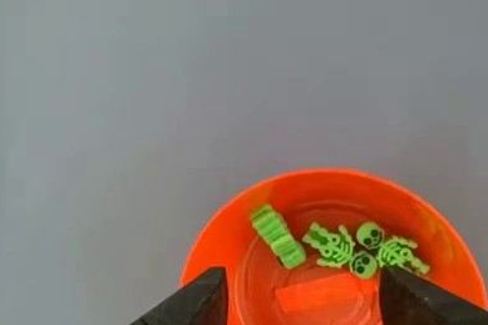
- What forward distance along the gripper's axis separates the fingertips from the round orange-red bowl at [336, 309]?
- Something like 0.07 metres.
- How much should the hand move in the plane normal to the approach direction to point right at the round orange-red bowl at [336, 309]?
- It's 0.02 metres right and 0.05 metres down.
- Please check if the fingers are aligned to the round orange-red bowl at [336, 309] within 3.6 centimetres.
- No
